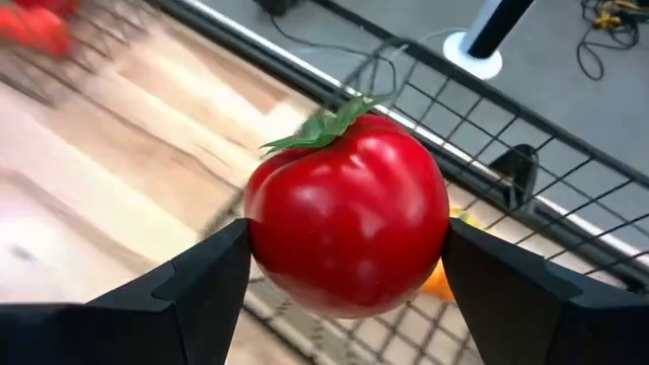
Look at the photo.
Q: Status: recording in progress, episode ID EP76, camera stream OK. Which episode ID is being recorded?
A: EP76
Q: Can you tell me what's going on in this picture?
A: A black gripper holds a shiny red tomato with green leaves on top above a wire basket on a wooden surface.
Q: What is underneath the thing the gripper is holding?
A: a black wire basket
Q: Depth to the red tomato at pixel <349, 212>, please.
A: About 0.086 meters
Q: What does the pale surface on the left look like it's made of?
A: It looks like it's made of light wood.
